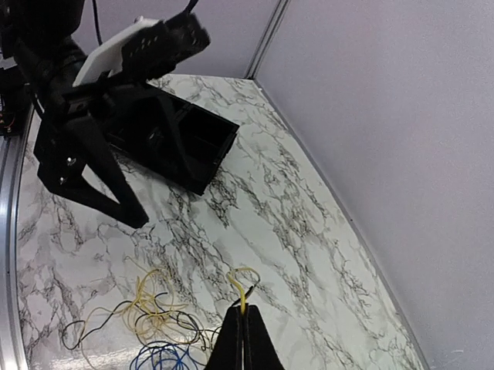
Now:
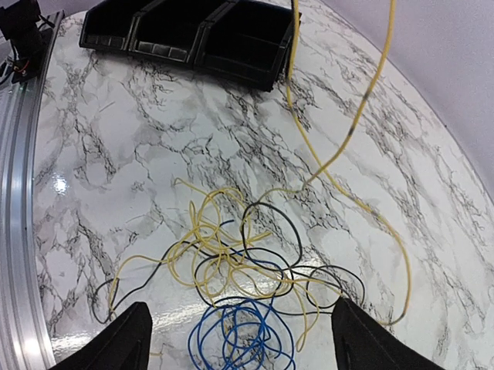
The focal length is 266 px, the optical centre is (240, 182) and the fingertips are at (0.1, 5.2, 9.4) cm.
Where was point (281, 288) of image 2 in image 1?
[193, 339]
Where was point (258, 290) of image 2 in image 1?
[177, 339]
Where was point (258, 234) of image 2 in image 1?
[179, 301]
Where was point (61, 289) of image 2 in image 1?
[38, 323]
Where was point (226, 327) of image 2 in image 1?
[154, 361]
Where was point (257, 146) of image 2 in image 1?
[186, 238]
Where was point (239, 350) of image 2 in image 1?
out of view
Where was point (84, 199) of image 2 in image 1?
[58, 259]
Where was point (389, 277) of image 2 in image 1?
[275, 339]
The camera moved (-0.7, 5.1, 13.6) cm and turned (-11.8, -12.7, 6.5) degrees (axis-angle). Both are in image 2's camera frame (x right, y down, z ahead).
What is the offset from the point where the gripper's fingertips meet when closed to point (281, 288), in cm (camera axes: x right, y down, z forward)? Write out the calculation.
In image 1: (193, 339)
Lens distortion: too large to triangulate
Estimated depth ≈ 25.6 cm
Right of the camera ≈ 4.2 cm
Down from the camera ≈ 10.8 cm
From the fingertips = (right, down, depth) - fingertips = (4.2, 10.8, 25.6) - (0.1, 5.2, 9.4) = (4.1, 5.6, 16.2) cm
Is that point where the fingertips would close? no
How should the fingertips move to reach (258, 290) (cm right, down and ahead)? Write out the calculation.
In image 1: (177, 339)
Lens distortion: too large to triangulate
Estimated depth ≈ 25.2 cm
Right of the camera ≈ 1.7 cm
Down from the camera ≈ 10.8 cm
From the fingertips = (right, down, depth) - fingertips = (1.7, 10.8, 25.2) - (0.1, 5.2, 9.4) = (1.6, 5.6, 15.8) cm
Is that point where the fingertips would close? no
